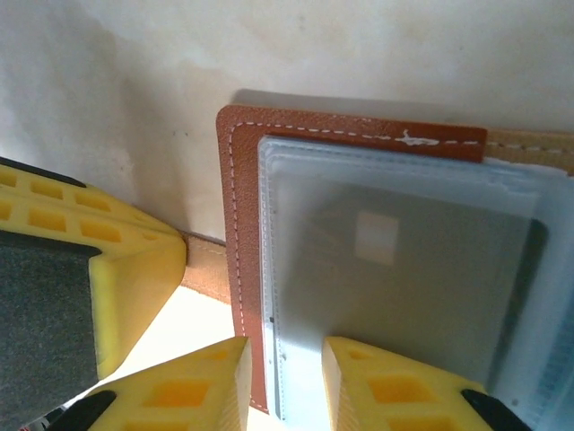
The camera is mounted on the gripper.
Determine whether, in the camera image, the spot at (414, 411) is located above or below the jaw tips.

The spot at (414, 411) appears below the jaw tips in the camera image.

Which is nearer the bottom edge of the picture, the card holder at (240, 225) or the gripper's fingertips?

The gripper's fingertips are closer to the bottom edge than the card holder at (240, 225).

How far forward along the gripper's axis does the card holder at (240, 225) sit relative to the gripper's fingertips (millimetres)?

That'd be 14 mm.

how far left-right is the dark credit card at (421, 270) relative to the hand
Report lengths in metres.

It comes to 0.03 m to the right.

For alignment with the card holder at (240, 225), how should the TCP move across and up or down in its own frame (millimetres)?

Move the gripper 13 mm to the left and 31 mm up.

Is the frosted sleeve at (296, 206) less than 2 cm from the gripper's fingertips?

Nope.

